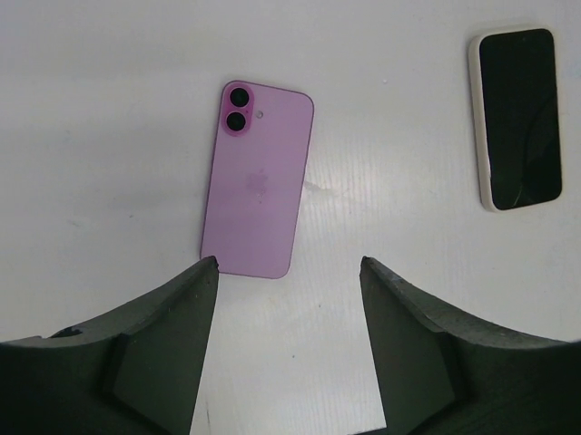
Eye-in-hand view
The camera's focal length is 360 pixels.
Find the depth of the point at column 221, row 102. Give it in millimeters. roughly 260 millimeters
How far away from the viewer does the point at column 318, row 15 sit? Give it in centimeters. roughly 26.7 centimeters
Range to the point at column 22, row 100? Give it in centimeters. roughly 24.4 centimeters
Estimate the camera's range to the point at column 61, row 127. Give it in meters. roughly 0.250 meters
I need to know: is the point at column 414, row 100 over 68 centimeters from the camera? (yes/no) no
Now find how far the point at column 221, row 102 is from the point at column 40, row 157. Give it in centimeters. roughly 13.4 centimeters
